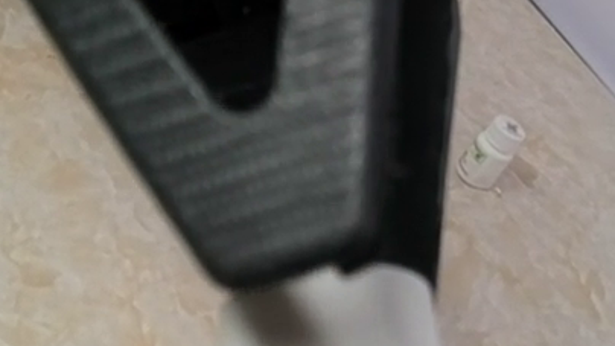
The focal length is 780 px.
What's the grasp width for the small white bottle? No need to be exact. approximately 3cm
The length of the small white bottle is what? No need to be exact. approximately 6cm
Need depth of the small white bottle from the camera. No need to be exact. approximately 53cm
